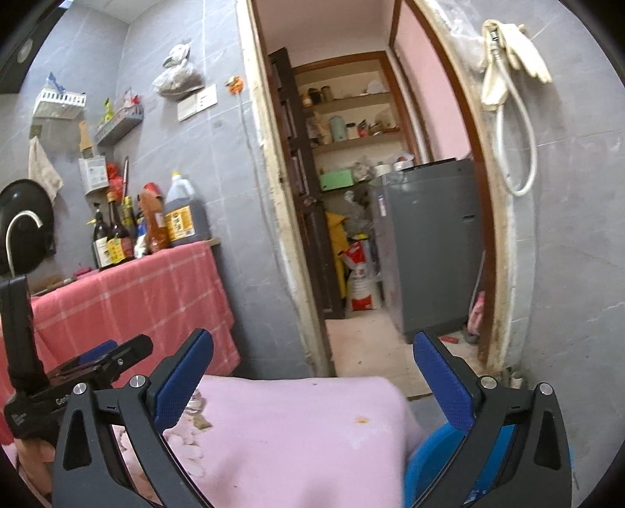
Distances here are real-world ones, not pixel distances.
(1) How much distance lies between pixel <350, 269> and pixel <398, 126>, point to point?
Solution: about 125.9 cm
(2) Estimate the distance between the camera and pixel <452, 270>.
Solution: about 99.8 cm
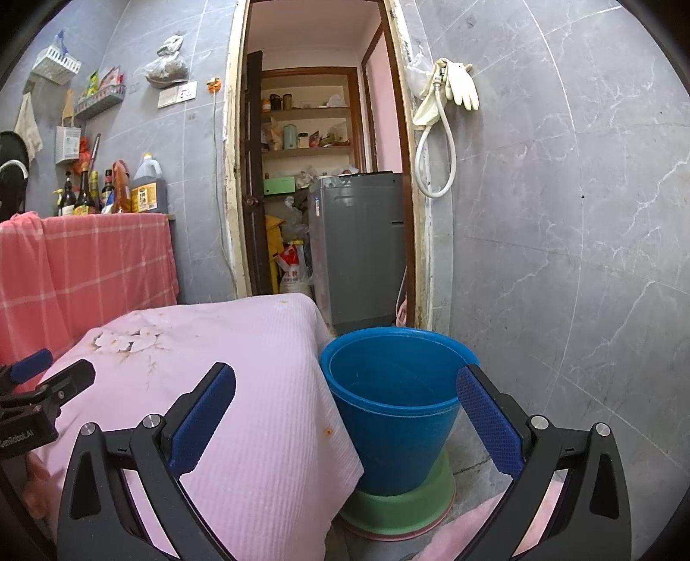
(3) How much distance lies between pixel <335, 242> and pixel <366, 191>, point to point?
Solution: about 31.1 cm
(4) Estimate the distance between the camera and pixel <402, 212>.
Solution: about 135.1 cm
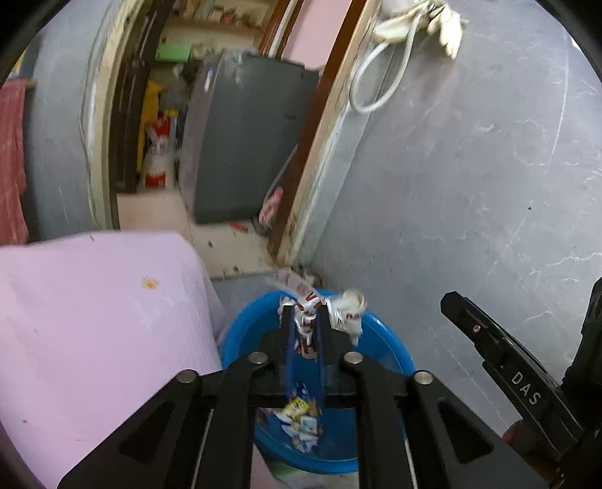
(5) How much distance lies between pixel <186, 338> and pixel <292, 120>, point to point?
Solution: about 109.1 cm
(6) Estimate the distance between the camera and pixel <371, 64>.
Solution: about 55.1 cm
